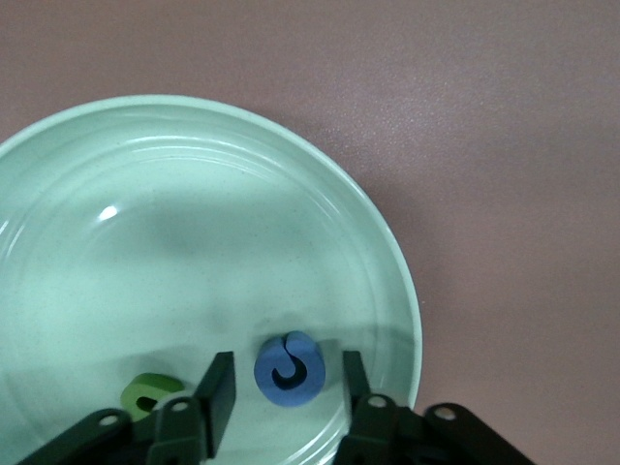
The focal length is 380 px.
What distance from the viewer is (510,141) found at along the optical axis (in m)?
0.156

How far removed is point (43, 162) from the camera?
143mm

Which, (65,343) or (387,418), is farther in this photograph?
(65,343)

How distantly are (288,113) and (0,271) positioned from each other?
0.457ft

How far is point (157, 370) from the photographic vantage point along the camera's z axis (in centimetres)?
17.0

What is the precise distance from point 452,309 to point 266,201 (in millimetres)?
96

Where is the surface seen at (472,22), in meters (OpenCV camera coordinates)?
(0.064, -0.085, 0.149)

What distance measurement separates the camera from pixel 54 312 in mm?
165

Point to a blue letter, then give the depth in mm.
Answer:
(288, 368), 162 mm

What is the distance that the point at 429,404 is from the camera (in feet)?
0.577

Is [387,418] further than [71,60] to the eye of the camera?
No

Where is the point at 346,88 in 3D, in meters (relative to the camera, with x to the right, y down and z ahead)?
(0.014, -0.060, 0.153)

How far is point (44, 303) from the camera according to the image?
0.164 meters

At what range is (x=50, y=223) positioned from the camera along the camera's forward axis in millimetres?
158

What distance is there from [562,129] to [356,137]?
8.6 centimetres

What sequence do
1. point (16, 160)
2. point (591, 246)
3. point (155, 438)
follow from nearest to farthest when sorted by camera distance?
point (155, 438)
point (16, 160)
point (591, 246)

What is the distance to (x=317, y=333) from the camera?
0.544 ft

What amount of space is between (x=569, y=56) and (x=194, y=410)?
0.627 ft
